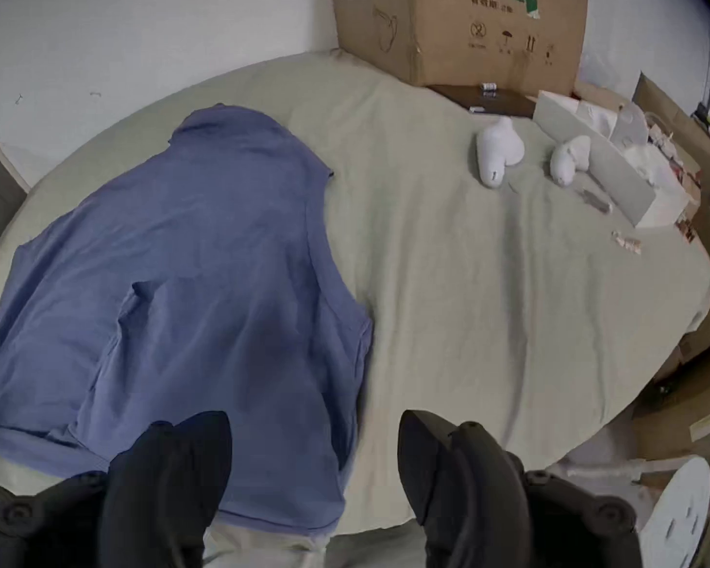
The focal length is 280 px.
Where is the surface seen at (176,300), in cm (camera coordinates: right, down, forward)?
(-15.0, 1.3, 19.9)

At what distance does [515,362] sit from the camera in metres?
0.171

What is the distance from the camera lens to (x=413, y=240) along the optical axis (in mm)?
231

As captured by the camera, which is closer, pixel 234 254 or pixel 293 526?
pixel 293 526

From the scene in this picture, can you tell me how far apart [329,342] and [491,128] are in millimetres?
332

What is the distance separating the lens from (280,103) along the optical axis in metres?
0.428

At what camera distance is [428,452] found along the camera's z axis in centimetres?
8.4

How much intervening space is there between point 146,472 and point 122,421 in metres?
0.188

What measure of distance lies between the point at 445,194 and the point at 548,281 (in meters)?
0.130

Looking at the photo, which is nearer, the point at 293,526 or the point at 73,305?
the point at 293,526

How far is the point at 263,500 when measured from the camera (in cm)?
12.4

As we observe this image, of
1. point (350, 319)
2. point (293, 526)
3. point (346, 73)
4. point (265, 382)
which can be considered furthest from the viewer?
point (346, 73)

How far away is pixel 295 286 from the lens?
0.207 metres

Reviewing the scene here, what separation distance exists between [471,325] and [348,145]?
0.257 meters

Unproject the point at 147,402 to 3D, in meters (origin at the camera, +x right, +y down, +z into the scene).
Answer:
(-0.168, 0.098, 0.168)

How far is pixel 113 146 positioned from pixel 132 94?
15.98 inches

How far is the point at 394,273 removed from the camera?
212 mm

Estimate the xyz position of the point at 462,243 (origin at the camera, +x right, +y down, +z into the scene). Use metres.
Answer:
(0.094, -0.035, 0.229)

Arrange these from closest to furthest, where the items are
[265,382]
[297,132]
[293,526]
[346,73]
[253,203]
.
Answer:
[293,526] < [265,382] < [253,203] < [297,132] < [346,73]

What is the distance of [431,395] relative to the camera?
163mm

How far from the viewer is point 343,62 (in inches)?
23.88

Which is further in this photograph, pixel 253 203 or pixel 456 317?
pixel 253 203

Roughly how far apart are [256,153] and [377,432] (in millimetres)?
333
